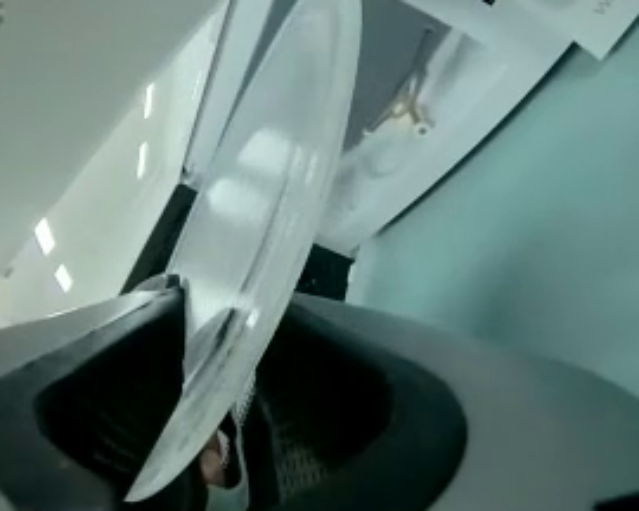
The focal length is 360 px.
Give me the range from the camera to the point at (507, 143). In mm, please.
Close to 317 mm.
Seen from the camera, which is farther off, the point at (505, 10) or the point at (439, 216)?
The point at (439, 216) is further away.
Give me the range from the camera to the point at (517, 204). In mm, please.
292 mm.
The point at (543, 31) — depth? In mm, please.
The point at (543, 31) sits about 216 mm away.
For the point at (540, 207) and the point at (282, 1), how much farther from the camera is the first? In mm, please.
Estimated 55 mm.
Say how far the point at (439, 216) is from the point at (282, 1). In mm, please.
About 267 mm apart.
